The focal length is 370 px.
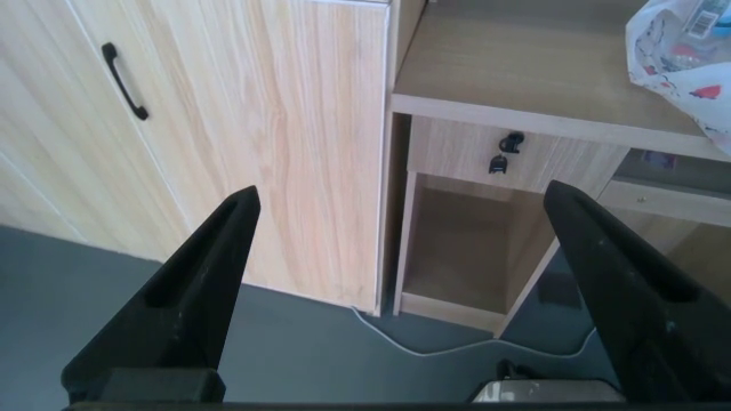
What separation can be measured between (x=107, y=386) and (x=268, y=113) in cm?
53.3

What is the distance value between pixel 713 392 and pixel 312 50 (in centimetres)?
48.8

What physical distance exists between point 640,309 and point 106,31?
25.88 inches

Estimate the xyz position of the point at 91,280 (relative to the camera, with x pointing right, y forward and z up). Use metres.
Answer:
(-0.757, 1.038, -0.190)

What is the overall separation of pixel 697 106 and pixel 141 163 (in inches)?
33.73

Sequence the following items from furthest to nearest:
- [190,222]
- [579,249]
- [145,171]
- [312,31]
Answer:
[190,222] > [145,171] > [312,31] > [579,249]

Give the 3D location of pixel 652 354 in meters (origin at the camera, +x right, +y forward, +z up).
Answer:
(0.063, 0.082, -0.031)

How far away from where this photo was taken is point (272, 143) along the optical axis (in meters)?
0.60

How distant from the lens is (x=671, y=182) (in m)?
0.54

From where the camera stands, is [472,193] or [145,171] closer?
[145,171]

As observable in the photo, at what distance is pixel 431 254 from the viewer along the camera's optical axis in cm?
101.0

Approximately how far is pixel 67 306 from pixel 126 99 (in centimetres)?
73.7

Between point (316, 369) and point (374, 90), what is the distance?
0.72 meters

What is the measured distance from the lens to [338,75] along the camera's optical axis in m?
0.49

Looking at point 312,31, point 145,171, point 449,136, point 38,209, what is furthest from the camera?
point 38,209

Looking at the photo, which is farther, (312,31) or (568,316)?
(568,316)

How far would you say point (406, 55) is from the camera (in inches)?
22.10

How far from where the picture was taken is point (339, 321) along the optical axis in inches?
39.89

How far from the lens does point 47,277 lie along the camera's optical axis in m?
1.04

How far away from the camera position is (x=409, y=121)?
22.98 inches

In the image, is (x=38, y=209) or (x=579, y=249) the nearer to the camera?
(x=579, y=249)

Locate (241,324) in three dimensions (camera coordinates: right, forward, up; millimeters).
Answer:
(-327, 999, -302)

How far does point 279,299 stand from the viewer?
41.13 inches
